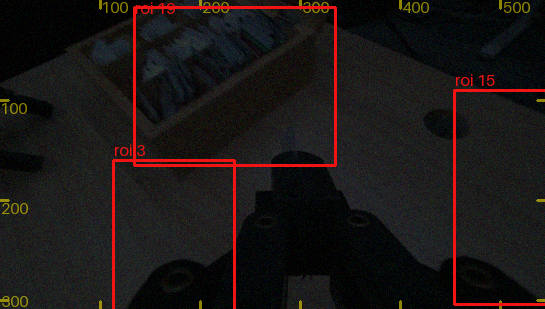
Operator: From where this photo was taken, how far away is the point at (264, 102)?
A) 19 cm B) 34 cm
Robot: B
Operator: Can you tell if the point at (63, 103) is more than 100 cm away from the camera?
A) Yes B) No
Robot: B
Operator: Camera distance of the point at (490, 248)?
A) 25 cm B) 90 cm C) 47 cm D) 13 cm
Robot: A
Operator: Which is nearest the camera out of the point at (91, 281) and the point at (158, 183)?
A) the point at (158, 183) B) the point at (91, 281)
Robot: B
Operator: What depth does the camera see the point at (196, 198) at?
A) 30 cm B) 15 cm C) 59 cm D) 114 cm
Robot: A
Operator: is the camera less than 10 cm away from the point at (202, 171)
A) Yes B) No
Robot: B
